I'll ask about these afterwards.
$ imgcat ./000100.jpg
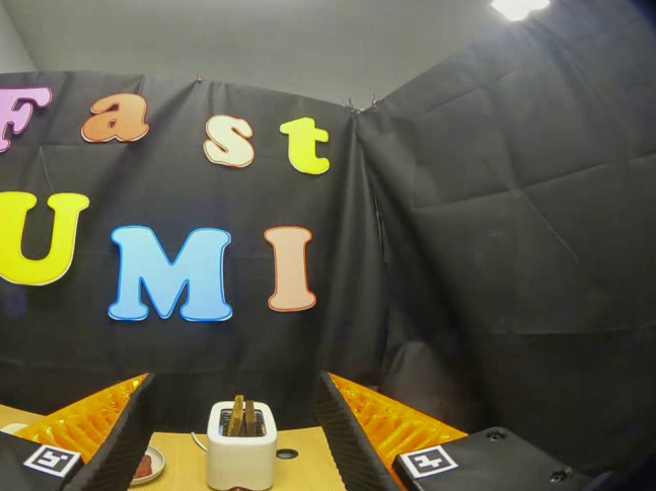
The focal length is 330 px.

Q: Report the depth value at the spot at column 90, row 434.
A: ~6.9 centimeters.
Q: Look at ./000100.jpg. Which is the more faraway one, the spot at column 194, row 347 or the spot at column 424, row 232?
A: The spot at column 424, row 232.
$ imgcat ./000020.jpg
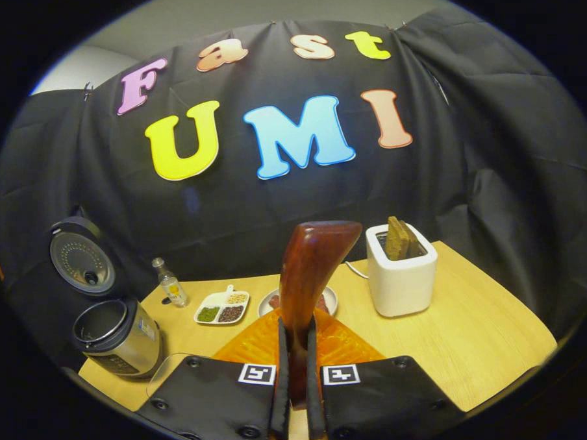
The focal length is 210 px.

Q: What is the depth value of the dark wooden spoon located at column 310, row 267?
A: ~8.9 centimeters.
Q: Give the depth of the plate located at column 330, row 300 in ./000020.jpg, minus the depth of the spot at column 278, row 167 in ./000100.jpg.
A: -66.3 centimeters.
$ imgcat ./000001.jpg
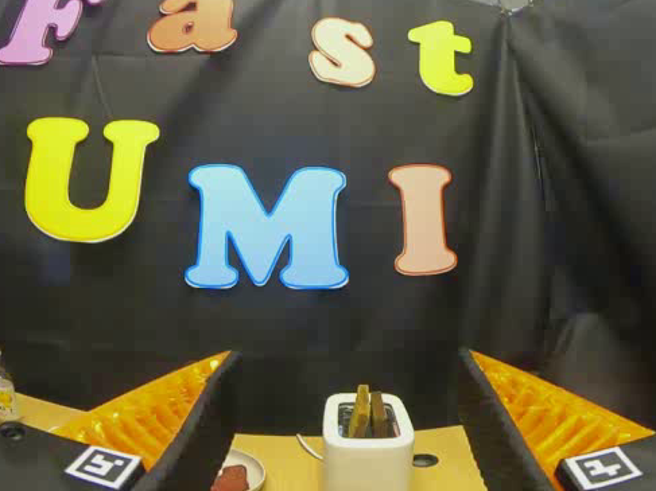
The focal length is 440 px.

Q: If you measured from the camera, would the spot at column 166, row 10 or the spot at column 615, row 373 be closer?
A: The spot at column 615, row 373.
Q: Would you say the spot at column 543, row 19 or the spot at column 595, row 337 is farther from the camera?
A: The spot at column 543, row 19.
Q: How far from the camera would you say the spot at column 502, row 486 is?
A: ~9.2 centimeters.
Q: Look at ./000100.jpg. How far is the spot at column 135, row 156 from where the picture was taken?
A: ~90.7 centimeters.
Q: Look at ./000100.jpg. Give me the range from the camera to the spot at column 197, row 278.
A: ~91.4 centimeters.
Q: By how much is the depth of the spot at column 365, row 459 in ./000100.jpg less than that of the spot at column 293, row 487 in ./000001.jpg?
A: 53.7 centimeters.
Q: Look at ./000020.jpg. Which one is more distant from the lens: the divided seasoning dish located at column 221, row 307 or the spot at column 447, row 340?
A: The divided seasoning dish located at column 221, row 307.
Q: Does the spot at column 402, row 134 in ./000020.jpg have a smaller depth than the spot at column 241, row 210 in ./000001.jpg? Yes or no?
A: Yes.
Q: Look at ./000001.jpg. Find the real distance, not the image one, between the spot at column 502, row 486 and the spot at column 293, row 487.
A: ~66.4 centimeters.
